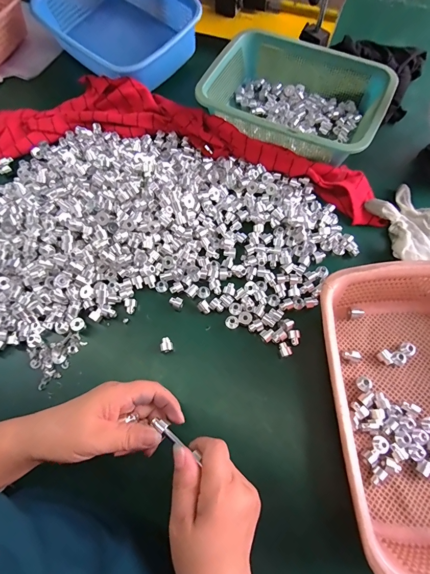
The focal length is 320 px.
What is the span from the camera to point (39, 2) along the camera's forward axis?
57.4cm

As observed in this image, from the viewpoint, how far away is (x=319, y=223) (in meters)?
0.456

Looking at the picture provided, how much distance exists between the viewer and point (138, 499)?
0.318 metres

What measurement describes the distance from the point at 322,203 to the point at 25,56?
25.98 inches

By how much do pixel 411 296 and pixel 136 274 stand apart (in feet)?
1.170

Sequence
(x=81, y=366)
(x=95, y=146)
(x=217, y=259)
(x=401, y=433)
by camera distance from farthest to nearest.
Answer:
(x=95, y=146) > (x=217, y=259) > (x=81, y=366) > (x=401, y=433)

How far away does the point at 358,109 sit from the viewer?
0.534 meters

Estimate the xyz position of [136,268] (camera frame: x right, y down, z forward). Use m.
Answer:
(-0.105, -0.025, 0.423)

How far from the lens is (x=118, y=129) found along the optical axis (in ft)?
1.734

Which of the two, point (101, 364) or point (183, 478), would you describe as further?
point (101, 364)

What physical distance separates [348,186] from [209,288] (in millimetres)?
256

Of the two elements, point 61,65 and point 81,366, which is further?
point 61,65

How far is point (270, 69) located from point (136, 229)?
0.391 m

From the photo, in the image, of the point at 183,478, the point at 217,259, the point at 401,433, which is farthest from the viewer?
the point at 217,259

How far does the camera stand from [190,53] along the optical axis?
58.3cm

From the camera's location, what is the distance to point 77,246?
0.424 metres

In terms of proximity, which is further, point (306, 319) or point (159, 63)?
point (159, 63)

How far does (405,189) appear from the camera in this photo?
475 millimetres

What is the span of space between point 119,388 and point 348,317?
0.289 metres

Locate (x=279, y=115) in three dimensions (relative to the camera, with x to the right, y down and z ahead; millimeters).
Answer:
(106, -283, 525)

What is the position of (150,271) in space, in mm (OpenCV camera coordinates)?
(-87, -20, 424)

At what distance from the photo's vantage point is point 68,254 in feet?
1.371

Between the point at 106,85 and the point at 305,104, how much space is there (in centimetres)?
33.4
